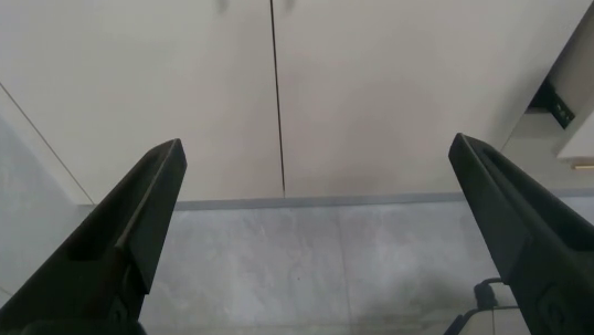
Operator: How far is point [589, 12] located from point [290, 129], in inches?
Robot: 17.3 inches.
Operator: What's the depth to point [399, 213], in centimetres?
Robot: 83.7 centimetres.
